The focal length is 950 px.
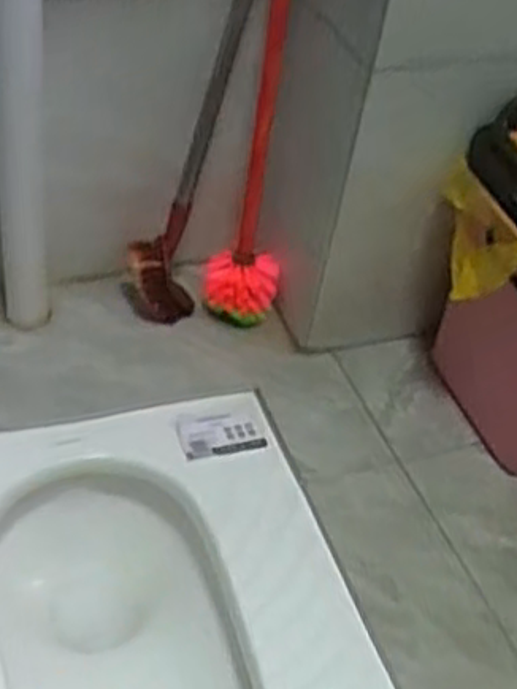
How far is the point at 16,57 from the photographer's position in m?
0.918

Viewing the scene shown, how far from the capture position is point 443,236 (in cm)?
104.5

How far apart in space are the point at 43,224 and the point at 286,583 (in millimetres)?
484

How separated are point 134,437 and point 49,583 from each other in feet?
0.614

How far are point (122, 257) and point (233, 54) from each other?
26.5cm

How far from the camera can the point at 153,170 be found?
1.054m

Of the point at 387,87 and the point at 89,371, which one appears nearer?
the point at 387,87

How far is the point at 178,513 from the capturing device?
980mm

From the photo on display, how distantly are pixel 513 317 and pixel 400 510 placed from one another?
0.222m

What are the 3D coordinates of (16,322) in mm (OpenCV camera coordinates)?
(-280, -26, 1089)

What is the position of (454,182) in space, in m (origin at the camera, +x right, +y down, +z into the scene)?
(0.189, -0.156, 0.960)

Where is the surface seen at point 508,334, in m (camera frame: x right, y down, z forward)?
(0.235, -0.008, 0.932)

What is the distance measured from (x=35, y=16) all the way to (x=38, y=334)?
0.356 meters

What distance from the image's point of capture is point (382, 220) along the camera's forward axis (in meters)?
1.029

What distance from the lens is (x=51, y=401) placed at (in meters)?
1.014

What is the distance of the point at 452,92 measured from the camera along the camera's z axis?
930 millimetres

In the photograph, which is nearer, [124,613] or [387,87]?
[387,87]

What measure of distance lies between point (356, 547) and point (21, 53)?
22.79 inches

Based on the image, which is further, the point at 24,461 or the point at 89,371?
the point at 89,371

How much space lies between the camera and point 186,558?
38.86 inches

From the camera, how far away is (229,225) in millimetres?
1191
